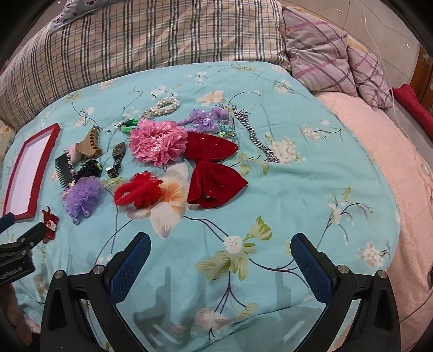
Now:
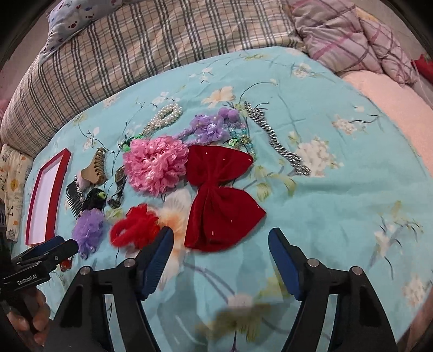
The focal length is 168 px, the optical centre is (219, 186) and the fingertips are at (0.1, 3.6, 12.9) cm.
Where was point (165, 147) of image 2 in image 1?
[170, 129]
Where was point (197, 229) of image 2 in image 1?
[199, 189]
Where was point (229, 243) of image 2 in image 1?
[221, 201]
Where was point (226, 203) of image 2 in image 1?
[219, 174]
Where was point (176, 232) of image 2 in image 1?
[174, 195]
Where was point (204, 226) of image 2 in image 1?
[203, 188]
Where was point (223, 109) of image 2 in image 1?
[217, 108]
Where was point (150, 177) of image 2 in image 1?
[157, 150]
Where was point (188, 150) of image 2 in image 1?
[187, 134]
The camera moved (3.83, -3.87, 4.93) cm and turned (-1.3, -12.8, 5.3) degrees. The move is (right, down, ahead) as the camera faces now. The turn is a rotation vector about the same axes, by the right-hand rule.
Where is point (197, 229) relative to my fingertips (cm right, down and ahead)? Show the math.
Same point in image 1: (199, 189)
Lens distortion: small
Without the rotation = (199, 189) rotated by (1.3, 12.8, -5.3) degrees = (237, 185)
Disparity in y = 185 - 229 = -44 px
Pixels from centre = 185 - 186 = -1 px
Depth = (focal length · move down - pixels from centre · move ahead) / disparity = (168 · (-3.87) - (-1) · 4.93) / (-44) = (-650.16 - (-4.93)) / (-44) = -645.23 / (-44) = 14.7 cm
Right of the camera = (x - centre x) · depth / focal length = (197 - 219) · 14.7 / 168 = -1.9 cm
Down from the camera = (y - centre y) · depth / focal length = (229 - 186) · 14.7 / 168 = 3.8 cm
From the fingertips = (right, down, depth) - fingertips = (-1.9, 3.8, 14.7) - (0.1, 3.6, 12.9) = (-2.0, 0.2, 1.8) cm
Between the fingers? no
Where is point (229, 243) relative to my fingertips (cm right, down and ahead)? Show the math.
Same point in image 1: (221, 201)
Lens distortion: too large to triangulate
Depth by eye ≈ 14.1 cm
Right of the camera ≈ 0.9 cm
Down from the camera ≈ 5.0 cm
From the fingertips = (right, down, depth) - fingertips = (0.9, 5.0, 14.1) - (0.1, 3.6, 12.9) = (0.8, 1.4, 1.2) cm
Between the fingers? maybe
